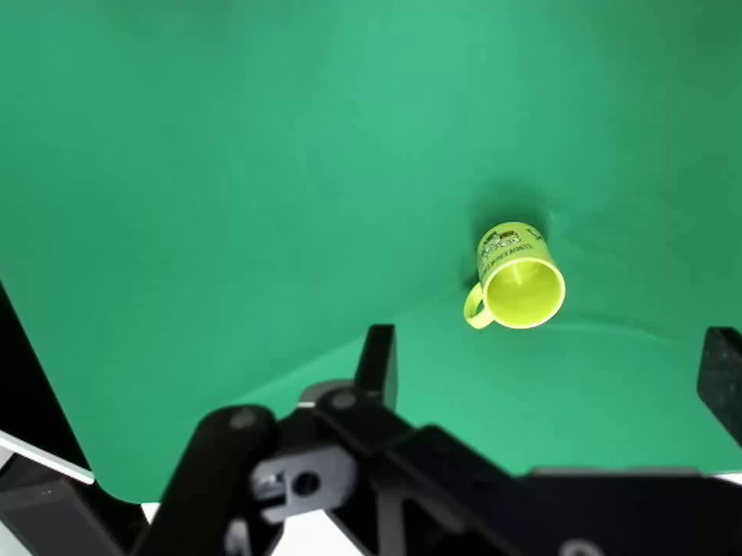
Q: Width of the mug at x=520, y=288 please.
A: Roughly 0.092 meters.
Q: Report the depth value at the mug at x=520, y=288.
A: Roughly 0.660 meters.
